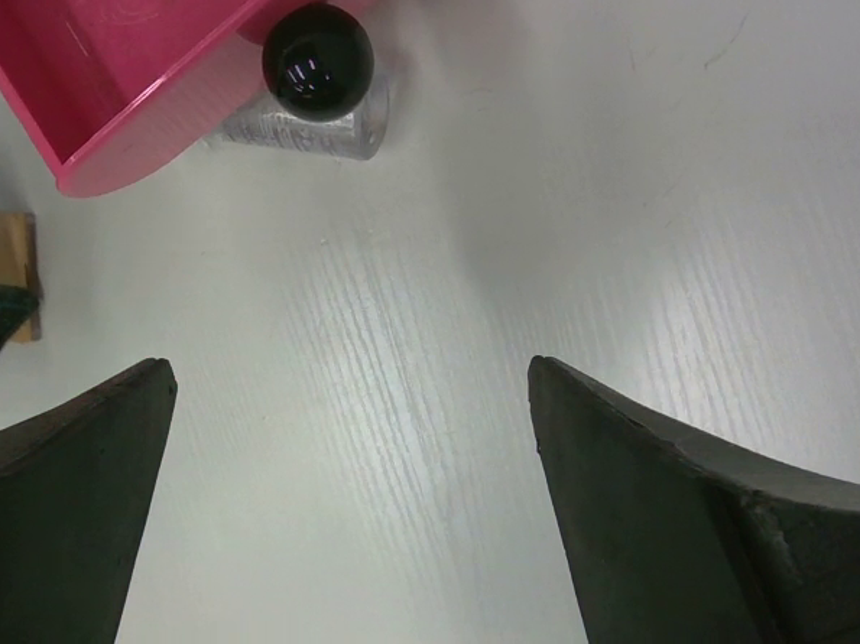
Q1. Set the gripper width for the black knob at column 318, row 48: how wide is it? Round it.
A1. 1 inch

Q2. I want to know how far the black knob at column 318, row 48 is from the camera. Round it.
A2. 6 inches

